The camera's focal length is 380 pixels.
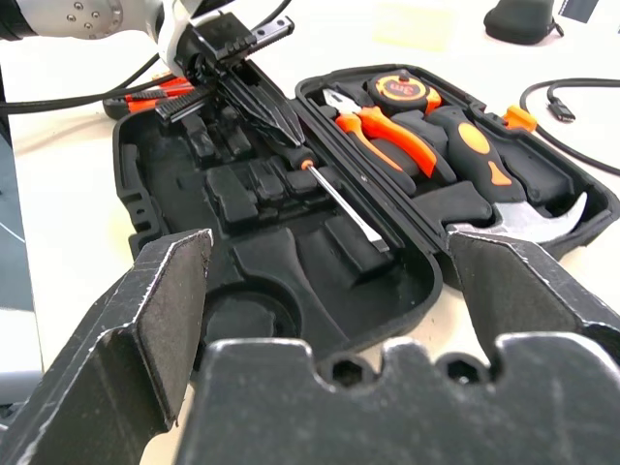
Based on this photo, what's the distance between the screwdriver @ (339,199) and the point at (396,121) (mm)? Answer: 111
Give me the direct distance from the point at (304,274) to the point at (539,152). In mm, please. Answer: 210
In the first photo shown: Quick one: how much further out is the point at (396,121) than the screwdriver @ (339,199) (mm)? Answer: 70
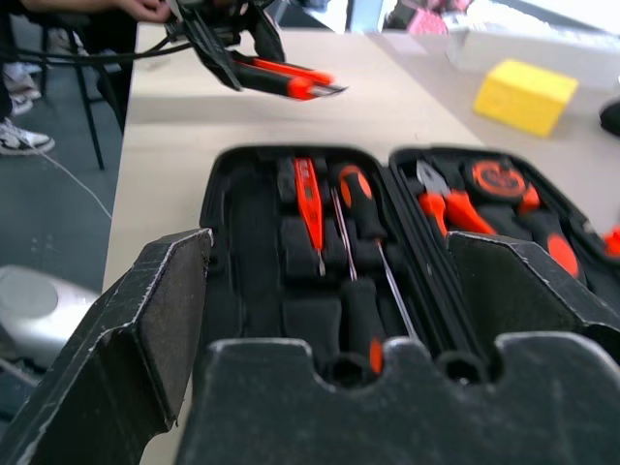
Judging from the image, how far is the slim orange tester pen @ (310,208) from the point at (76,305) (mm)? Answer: 297
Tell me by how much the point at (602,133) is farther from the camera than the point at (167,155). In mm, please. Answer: 148
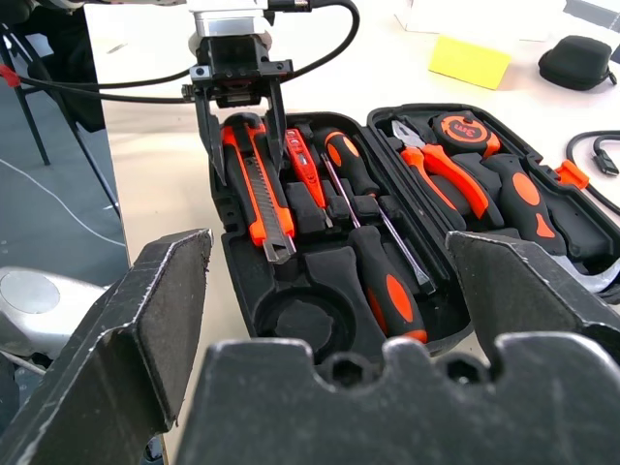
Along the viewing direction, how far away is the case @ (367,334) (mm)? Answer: 214
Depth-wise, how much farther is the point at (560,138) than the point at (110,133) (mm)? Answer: 81
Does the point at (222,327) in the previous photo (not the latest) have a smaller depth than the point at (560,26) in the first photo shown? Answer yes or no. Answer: yes
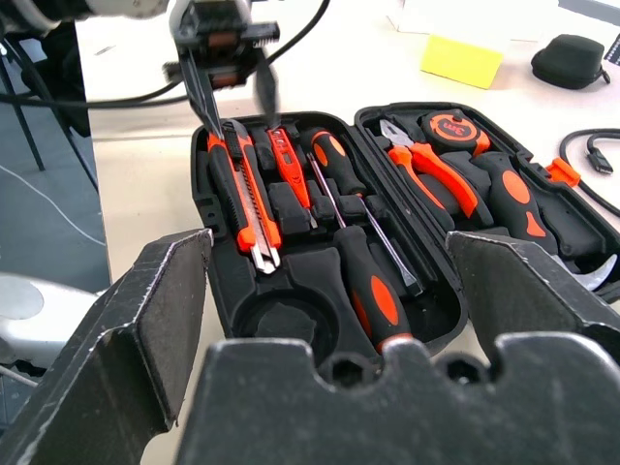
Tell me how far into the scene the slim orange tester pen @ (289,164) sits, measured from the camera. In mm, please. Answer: 313
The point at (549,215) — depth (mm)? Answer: 293
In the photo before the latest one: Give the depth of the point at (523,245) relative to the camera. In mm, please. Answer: 75
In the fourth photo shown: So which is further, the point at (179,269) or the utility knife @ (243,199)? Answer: utility knife @ (243,199)
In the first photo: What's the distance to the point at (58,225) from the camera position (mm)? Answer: 254
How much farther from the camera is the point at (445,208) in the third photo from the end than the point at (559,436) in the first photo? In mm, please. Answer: 265
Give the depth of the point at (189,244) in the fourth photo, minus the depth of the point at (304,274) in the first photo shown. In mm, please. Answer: -120
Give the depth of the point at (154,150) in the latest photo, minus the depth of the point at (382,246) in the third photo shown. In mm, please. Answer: 76
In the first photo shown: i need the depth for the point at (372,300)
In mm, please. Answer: 203
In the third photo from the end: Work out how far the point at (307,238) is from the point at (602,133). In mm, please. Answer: 479
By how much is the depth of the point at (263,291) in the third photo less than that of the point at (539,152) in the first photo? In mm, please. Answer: 59
